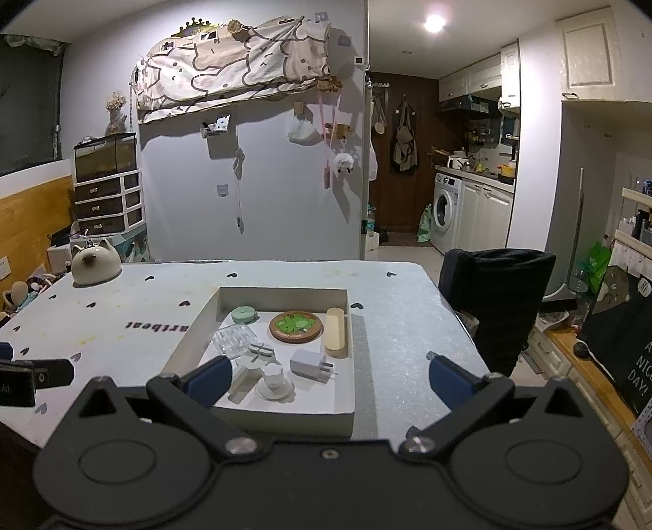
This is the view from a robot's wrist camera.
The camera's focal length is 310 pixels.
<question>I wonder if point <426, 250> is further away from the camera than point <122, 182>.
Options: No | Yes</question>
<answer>Yes</answer>
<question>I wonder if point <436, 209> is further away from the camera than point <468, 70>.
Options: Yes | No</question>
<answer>Yes</answer>
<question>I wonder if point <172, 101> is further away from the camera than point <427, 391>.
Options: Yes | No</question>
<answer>Yes</answer>
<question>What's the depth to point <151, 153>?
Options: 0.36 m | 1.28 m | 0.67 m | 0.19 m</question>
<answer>1.28 m</answer>
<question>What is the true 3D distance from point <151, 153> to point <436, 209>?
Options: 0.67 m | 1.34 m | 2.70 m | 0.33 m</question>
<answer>2.70 m</answer>
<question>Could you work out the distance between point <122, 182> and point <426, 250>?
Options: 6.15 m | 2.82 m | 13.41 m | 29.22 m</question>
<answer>2.82 m</answer>
